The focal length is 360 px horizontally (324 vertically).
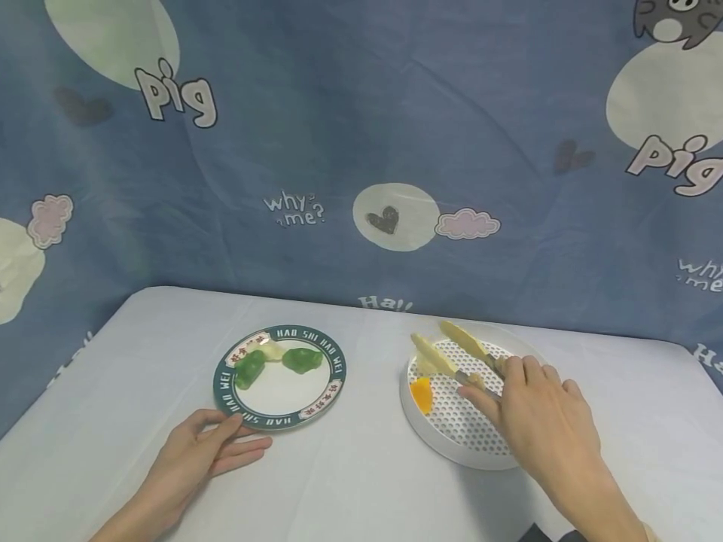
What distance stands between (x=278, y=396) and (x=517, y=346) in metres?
0.37

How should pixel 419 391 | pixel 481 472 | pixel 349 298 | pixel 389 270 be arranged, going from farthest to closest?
1. pixel 349 298
2. pixel 389 270
3. pixel 419 391
4. pixel 481 472

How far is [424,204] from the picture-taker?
1.627 ft

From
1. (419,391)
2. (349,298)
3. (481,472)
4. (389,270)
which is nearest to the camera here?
(481,472)

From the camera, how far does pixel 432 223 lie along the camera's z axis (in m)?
0.52

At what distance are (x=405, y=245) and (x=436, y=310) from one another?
0.598 ft

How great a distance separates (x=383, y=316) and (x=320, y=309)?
11.4cm

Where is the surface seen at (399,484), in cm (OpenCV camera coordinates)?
(4.7, 28.9, 44.2)

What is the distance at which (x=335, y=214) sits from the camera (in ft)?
1.77

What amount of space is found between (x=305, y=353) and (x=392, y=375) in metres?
0.14

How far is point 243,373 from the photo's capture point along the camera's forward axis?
52.4cm

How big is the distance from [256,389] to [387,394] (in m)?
0.18

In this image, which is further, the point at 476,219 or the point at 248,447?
the point at 476,219

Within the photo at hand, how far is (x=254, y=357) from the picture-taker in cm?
53.7

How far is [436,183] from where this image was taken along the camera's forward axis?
0.47 meters

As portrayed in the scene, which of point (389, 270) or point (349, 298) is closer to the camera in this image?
point (389, 270)

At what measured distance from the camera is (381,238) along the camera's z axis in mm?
554

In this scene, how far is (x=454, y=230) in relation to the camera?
1.720 ft

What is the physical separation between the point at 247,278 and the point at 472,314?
41.2cm

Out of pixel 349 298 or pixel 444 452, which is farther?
pixel 349 298

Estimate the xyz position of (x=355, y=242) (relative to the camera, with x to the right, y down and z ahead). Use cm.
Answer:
(-0.9, -5.0, 57.4)

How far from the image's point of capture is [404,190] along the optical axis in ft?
1.59

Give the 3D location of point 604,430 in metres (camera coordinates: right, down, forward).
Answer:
(0.350, 0.256, 0.498)
